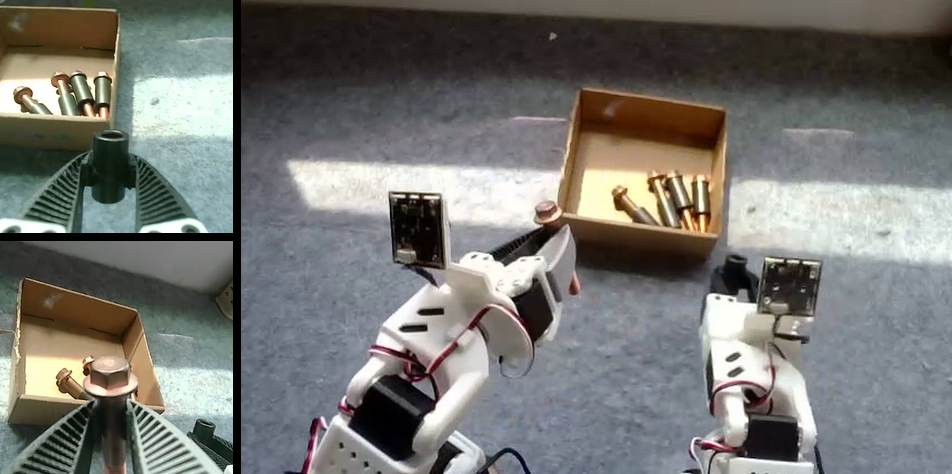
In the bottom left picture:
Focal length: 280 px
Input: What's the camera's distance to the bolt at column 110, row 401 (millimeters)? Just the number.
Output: 112
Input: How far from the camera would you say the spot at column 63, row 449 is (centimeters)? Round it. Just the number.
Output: 10
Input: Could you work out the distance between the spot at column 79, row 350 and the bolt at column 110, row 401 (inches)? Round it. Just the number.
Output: 10
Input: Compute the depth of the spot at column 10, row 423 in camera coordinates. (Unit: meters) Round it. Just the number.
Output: 0.26
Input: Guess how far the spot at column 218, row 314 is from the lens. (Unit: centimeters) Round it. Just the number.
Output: 64
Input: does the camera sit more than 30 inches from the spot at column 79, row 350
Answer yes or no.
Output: No.
